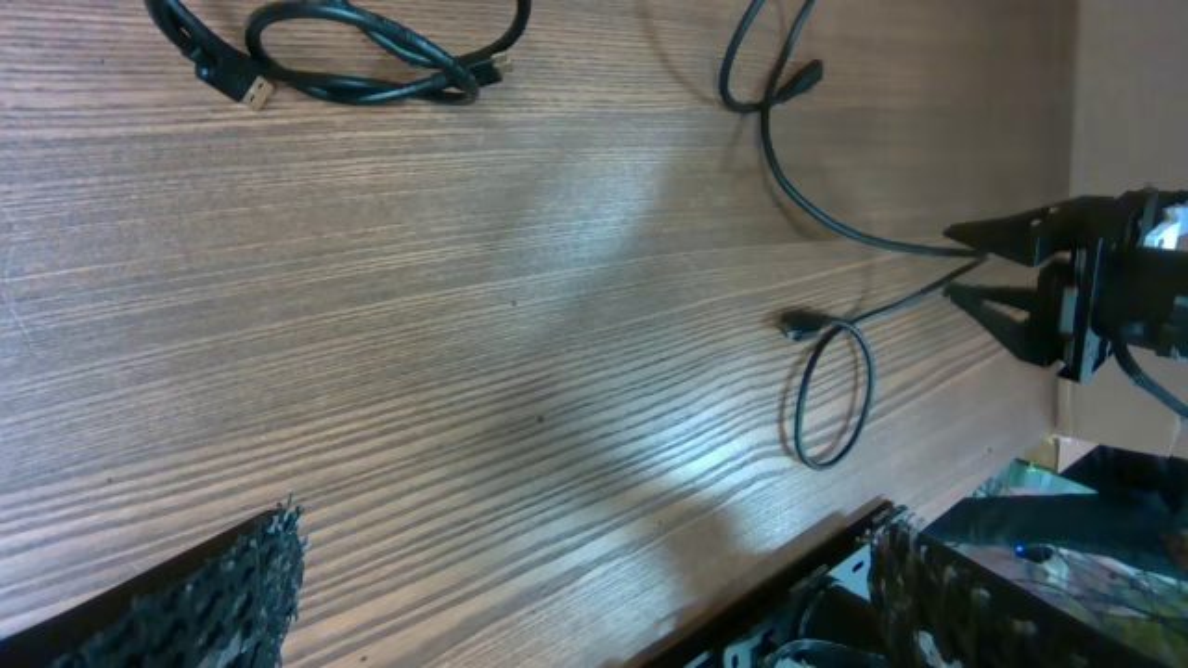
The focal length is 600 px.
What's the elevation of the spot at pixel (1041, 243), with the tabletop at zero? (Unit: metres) 0.138
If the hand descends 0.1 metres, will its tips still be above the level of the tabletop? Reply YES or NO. YES
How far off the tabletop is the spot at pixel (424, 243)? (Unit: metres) 0.000
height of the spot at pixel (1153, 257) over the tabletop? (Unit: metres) 0.182
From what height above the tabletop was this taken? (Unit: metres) 0.285
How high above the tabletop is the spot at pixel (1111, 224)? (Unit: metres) 0.167
